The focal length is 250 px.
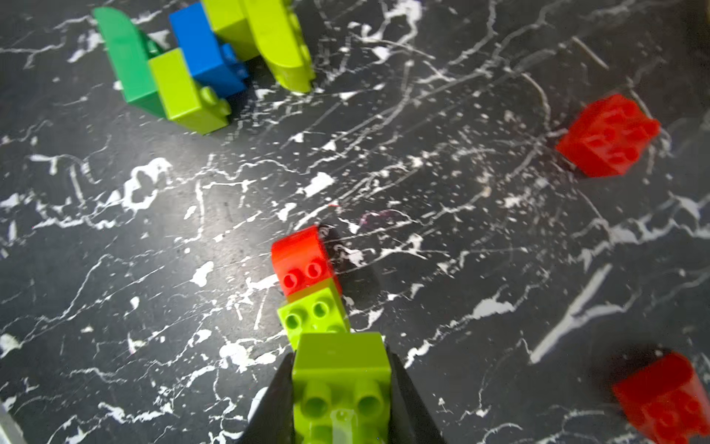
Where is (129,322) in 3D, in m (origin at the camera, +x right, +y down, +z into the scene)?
(-0.156, 0.066, 0.180)

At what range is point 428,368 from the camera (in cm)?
17.7

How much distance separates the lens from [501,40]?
15.9 cm

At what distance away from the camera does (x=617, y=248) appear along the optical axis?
6.57 inches

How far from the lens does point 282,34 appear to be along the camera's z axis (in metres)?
0.13

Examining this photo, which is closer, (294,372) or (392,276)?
(294,372)

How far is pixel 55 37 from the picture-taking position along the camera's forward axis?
0.17m

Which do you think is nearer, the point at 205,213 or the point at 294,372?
the point at 294,372

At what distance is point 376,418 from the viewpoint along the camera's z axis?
0.253 feet

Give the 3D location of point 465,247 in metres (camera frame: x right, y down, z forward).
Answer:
(0.082, 0.014, 0.170)

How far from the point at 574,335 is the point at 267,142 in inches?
9.62

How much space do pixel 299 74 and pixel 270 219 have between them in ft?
0.28

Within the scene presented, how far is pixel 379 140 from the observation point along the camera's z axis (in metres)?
0.17

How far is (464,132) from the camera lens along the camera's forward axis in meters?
0.16

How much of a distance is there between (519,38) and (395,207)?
126mm

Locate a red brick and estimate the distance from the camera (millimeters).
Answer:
[303, 261], 152 millimeters

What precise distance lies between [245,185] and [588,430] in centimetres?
29.1

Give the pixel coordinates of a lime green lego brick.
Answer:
(342,369)
